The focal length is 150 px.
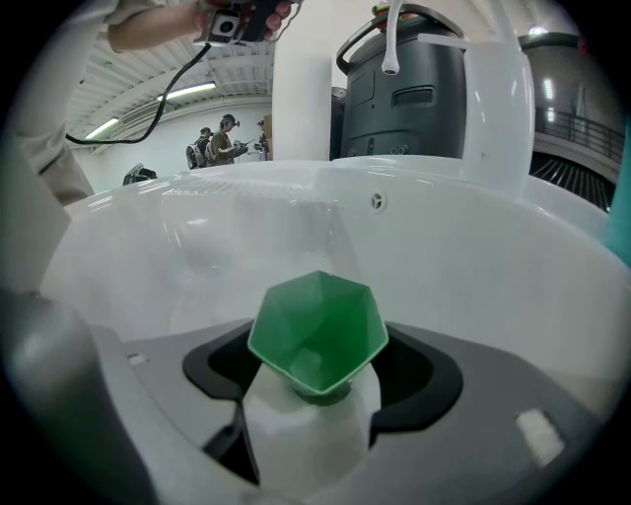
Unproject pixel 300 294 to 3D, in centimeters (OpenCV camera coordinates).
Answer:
(-1.4, 3.5, 11.0)

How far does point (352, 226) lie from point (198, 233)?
0.235 meters

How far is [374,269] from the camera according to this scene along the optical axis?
166mm

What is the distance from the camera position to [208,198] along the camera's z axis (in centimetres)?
20.1

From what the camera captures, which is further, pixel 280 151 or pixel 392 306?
pixel 280 151

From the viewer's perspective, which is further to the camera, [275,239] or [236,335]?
[275,239]

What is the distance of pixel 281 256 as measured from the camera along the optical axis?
238mm

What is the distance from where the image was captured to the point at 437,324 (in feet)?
0.305

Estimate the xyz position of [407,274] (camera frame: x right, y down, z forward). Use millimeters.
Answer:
(82, 25, 126)

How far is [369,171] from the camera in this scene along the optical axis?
17.3cm

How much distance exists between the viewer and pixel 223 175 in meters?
0.338

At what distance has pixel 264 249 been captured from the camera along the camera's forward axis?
0.758ft

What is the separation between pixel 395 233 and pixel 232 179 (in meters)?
0.405

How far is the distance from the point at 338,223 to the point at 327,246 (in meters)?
0.046

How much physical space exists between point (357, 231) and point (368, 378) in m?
0.169

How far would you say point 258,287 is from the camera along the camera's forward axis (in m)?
0.194

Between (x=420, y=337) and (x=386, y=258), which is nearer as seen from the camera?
(x=420, y=337)

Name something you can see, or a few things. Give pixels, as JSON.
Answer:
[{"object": "green cup", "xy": [317, 331]}]
